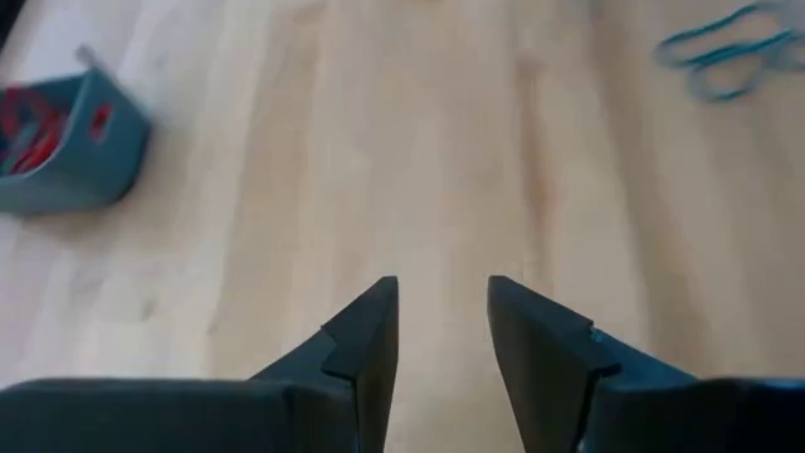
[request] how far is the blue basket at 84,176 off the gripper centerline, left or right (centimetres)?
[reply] left: 21.9 centimetres
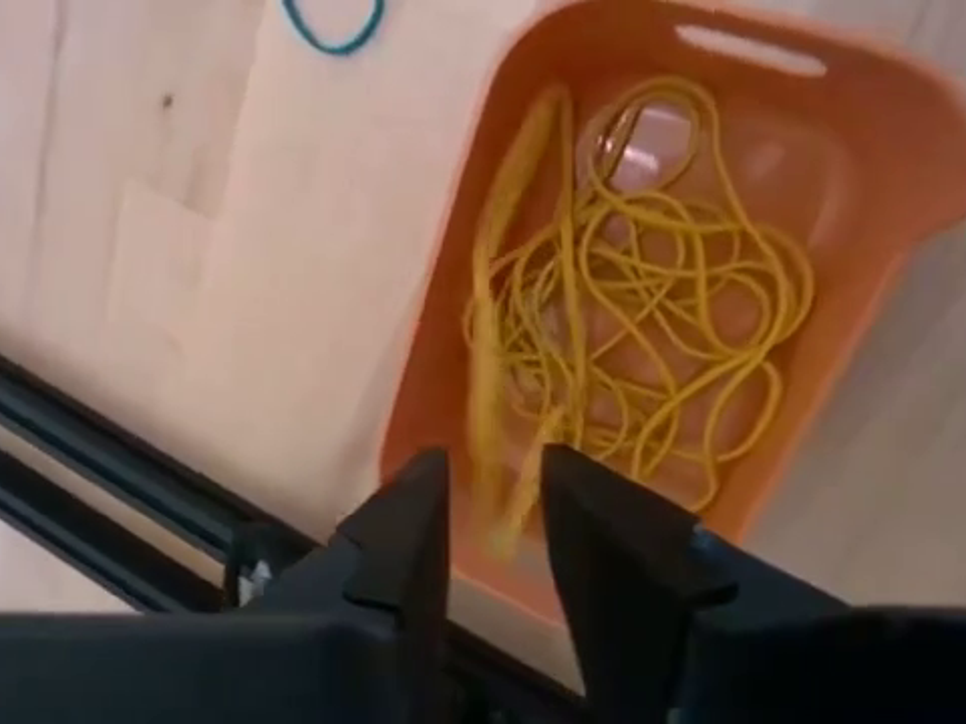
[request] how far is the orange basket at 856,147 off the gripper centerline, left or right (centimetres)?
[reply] right: 10.1 centimetres
